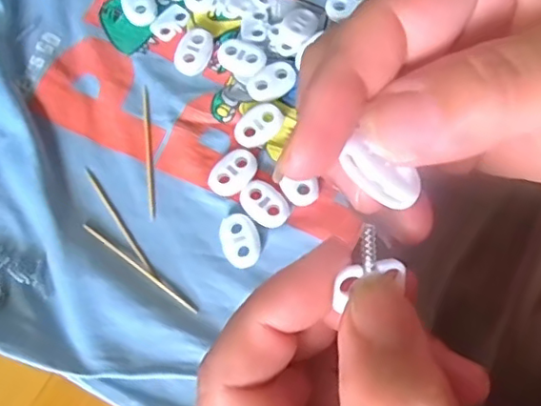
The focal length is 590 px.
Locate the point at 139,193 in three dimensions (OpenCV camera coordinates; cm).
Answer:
(-5.6, -0.4, 25.7)

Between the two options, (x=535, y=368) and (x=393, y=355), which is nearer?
(x=393, y=355)

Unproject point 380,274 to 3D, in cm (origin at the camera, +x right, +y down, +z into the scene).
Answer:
(2.6, 1.7, 13.7)

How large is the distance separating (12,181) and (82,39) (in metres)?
0.073

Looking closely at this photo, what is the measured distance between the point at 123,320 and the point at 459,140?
0.529ft

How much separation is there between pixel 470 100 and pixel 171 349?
0.522 feet

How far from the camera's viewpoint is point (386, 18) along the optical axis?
5.06 inches

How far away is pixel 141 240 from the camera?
9.86 inches

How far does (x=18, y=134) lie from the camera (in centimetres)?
26.3

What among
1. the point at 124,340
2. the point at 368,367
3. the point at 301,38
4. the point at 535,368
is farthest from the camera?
the point at 301,38

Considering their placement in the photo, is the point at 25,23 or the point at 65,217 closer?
the point at 65,217

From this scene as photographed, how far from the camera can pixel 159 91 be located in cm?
26.9

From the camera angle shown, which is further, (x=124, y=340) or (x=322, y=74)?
(x=124, y=340)

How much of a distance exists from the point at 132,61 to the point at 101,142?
0.041m

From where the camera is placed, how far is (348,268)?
0.137 metres

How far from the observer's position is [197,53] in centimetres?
27.0

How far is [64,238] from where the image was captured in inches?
9.75

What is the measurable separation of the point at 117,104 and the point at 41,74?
0.125 feet

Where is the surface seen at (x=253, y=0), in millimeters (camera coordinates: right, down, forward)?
(-8, -94, 276)

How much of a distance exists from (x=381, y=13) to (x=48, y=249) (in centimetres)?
17.7

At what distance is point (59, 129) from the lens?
269 millimetres

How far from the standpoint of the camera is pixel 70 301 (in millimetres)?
242

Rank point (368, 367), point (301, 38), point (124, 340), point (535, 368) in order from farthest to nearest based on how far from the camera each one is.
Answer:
1. point (301, 38)
2. point (124, 340)
3. point (535, 368)
4. point (368, 367)
